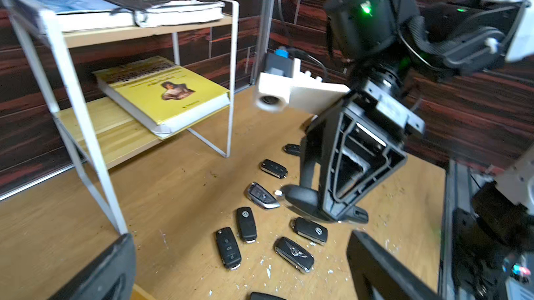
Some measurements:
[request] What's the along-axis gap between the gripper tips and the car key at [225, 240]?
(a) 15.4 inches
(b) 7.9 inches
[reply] b
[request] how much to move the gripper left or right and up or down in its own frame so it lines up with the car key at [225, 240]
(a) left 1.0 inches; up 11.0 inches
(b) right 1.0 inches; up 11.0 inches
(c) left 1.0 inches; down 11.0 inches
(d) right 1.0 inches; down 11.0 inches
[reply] c
